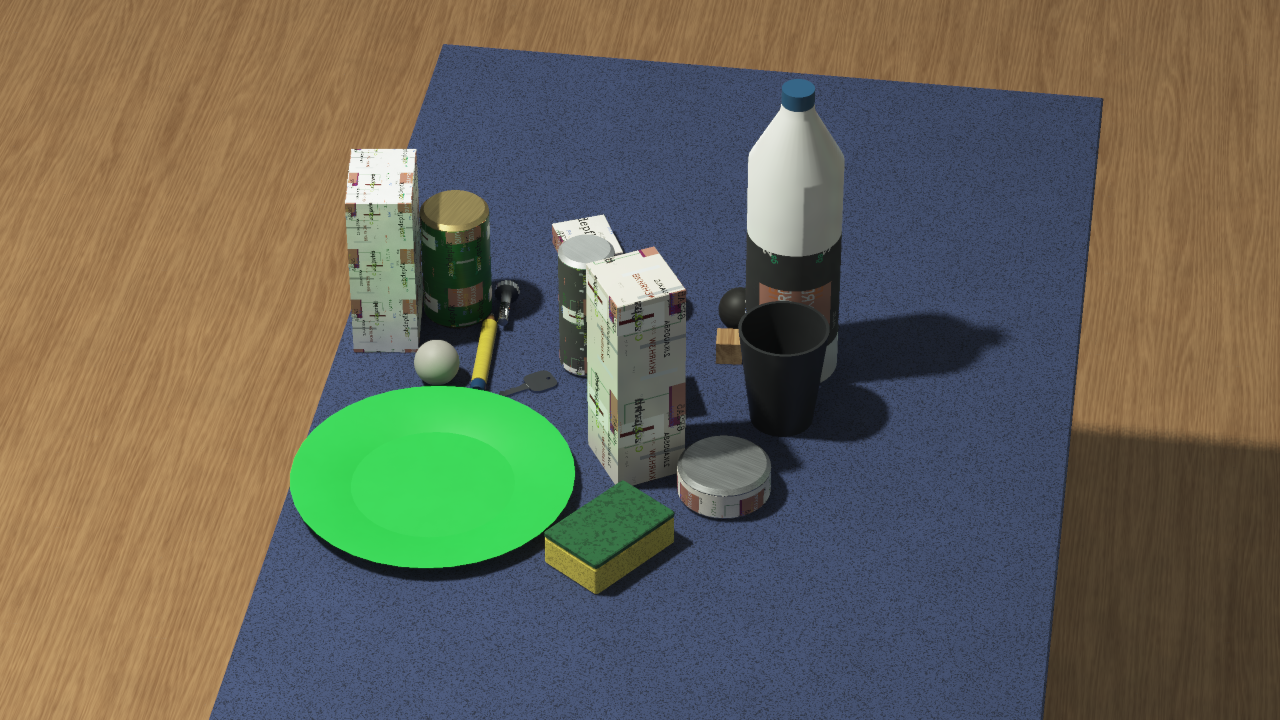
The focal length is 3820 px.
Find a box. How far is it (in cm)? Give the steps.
Location: (384, 250)
Edges: (379, 149), (388, 351)
Apparent size = sqrt((388 - 379)^2 + (351 - 149)^2) = 202 px
Actual size: about 19.5 cm
Distance = focal length * actual size / apparent size = 3820 * 19.5 / 202 = 368.8 cm
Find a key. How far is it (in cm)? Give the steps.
Location: (534, 384)
Edges: (499, 394), (553, 378)
Apparent size = sqrt((553 - 499)^2 + (394 - 378)^2) = 56 px
Actual size: about 5.4 cm
Distance = focal length * actual size / apparent size = 3820 * 5.4 / 56 = 368.4 cm
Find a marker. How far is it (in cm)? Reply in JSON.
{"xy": [484, 353], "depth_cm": 362.4}
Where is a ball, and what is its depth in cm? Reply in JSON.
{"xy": [436, 362], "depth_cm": 358.0}
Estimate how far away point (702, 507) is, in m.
3.447
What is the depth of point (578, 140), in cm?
392.8
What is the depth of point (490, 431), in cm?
354.2
